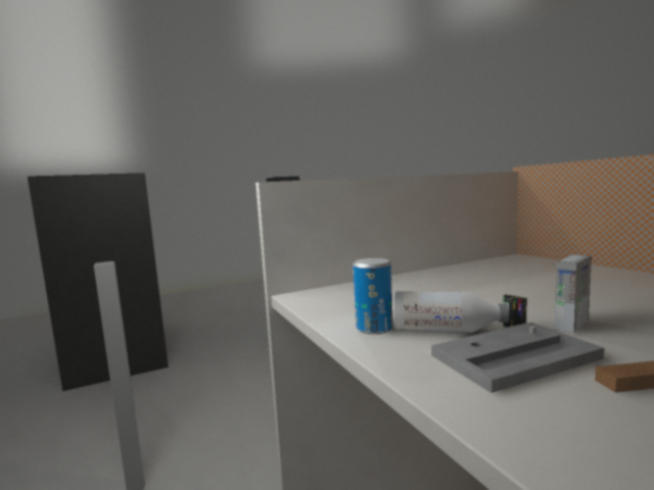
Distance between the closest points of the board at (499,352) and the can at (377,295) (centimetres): 10.7
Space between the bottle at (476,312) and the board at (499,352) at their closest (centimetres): 0.9
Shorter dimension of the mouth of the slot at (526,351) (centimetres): 3.6
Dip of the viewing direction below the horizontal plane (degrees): 8
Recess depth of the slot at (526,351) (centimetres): 1.2
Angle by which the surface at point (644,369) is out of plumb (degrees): 90
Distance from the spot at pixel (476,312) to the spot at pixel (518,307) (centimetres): 8.1
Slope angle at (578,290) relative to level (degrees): 90
